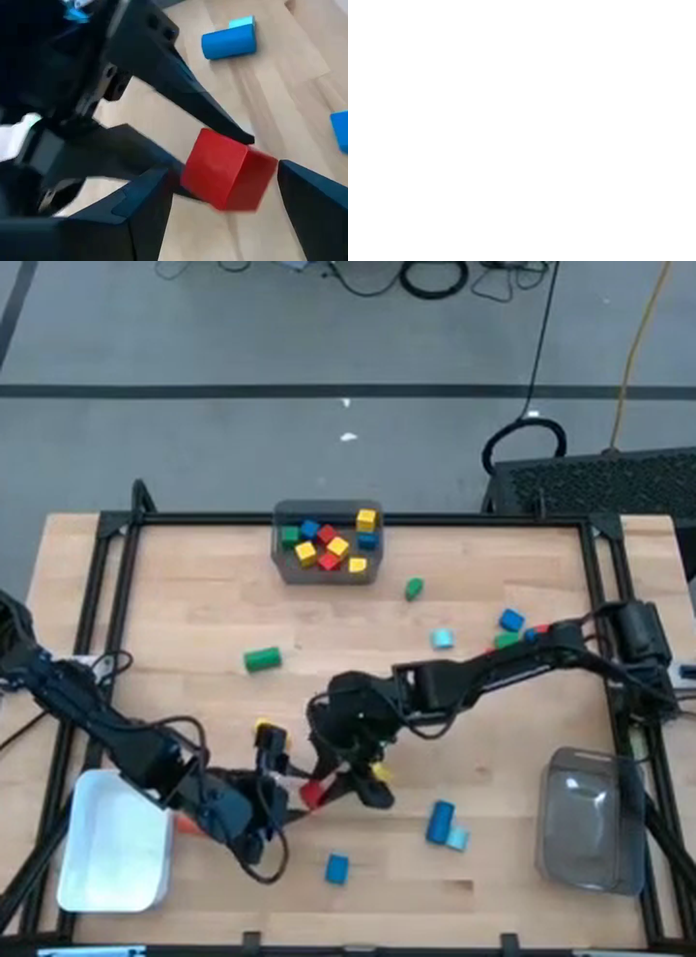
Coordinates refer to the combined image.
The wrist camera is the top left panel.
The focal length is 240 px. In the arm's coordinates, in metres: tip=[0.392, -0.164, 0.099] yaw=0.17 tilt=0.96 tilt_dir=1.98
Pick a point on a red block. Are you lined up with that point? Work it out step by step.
Red block: at (226, 174)
Going straight down, the gripper lands at: (226, 173)
Gap right in the picture: about 0.003 m
Gap up in the picture: about -0.007 m
Picture right, in the arm's axes = (cos(yaw), sin(yaw)) = (cos(0.17), sin(0.17)) = (0.986, 0.169)
Picture up, in the arm's axes = (-sin(yaw), cos(yaw)) = (-0.169, 0.986)
Move = gap right * picture right + gap up * picture up = 0.003 * (0.986, 0.169) + (-0.007) * (-0.169, 0.986) = (0.004, -0.006) m
New position = tip + move = (0.392, -0.164) + (0.004, -0.006) = (0.396, -0.170) m
Distance to move = sqrt(0.004^2 + (-0.006)^2) = 0.007 m
Lined up (within 0.02 m)? 0.007 < 0.02, so yes
